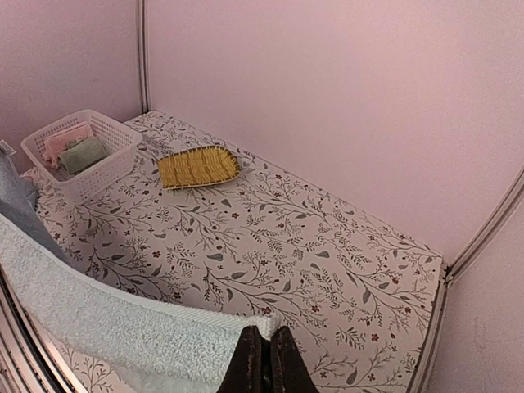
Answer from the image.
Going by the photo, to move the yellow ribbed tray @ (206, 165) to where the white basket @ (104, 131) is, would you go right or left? left
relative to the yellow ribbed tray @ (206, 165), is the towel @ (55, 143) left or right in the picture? left
